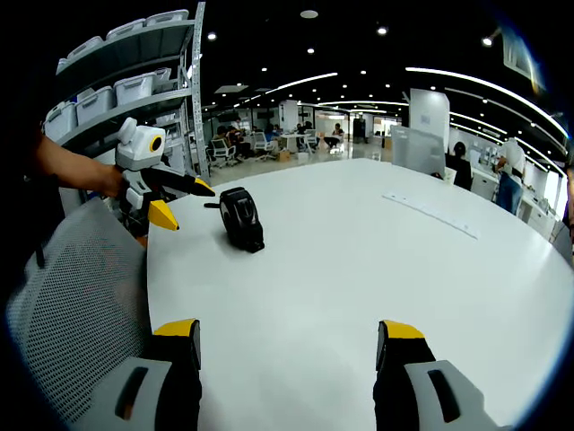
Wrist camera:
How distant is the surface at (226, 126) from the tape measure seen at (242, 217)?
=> 568.7 cm
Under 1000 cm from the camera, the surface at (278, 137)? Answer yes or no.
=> Yes
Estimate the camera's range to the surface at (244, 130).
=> 479.6 cm
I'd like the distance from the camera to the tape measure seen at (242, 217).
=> 28.2 cm
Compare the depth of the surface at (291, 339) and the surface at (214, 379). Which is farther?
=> The surface at (291, 339)
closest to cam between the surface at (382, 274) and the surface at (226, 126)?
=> The surface at (382, 274)
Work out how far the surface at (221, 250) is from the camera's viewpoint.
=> 29.8 cm
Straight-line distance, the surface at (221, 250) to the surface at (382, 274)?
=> 24.9 cm
